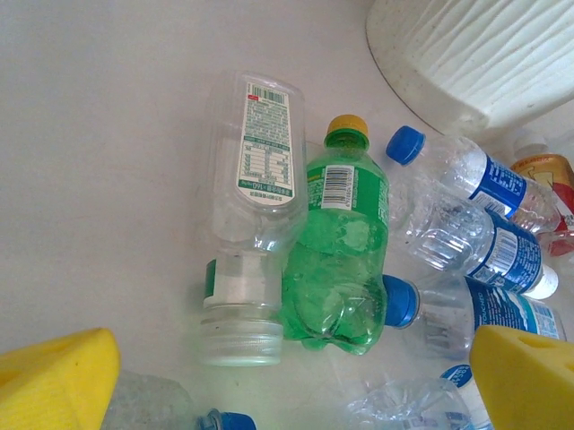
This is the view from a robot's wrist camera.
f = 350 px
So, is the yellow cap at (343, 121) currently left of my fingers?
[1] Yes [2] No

2

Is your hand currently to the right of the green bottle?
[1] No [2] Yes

1

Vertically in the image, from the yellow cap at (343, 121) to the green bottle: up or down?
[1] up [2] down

2

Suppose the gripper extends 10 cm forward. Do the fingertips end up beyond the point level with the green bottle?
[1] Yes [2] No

1

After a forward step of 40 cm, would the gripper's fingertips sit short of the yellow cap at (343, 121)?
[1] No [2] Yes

1

